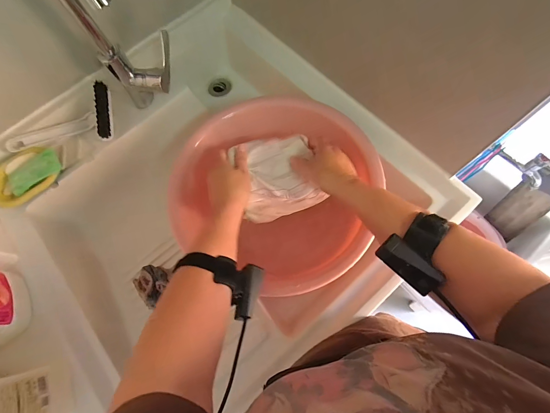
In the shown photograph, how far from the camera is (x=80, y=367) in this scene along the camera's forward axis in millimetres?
448

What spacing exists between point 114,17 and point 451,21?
22.81 inches

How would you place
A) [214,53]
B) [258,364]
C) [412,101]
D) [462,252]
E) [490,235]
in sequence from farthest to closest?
[490,235], [214,53], [412,101], [258,364], [462,252]

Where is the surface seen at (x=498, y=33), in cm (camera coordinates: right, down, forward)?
(28.2, -21.8, 36.1)

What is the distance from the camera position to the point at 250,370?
44.0cm

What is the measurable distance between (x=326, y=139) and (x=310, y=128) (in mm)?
42

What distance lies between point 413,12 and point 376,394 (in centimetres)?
54.3

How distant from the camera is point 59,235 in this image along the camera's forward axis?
0.597 meters

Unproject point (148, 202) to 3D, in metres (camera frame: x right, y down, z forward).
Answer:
(-0.315, -0.009, 0.711)

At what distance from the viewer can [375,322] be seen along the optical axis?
0.415 meters

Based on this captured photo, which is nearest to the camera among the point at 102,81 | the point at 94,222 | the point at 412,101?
the point at 412,101

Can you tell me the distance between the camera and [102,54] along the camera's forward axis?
49.8 cm

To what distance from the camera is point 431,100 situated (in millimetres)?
485

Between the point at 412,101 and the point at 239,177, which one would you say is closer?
the point at 239,177

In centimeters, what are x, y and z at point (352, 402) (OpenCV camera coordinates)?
(5.3, 13.5, 19.7)

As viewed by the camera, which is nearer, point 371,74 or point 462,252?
point 462,252

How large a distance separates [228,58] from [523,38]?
61.1cm

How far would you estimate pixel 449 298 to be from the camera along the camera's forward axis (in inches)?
12.06

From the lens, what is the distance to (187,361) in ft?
0.907

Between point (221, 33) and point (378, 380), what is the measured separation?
768 mm

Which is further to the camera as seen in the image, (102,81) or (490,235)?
(490,235)

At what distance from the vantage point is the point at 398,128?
1.822ft
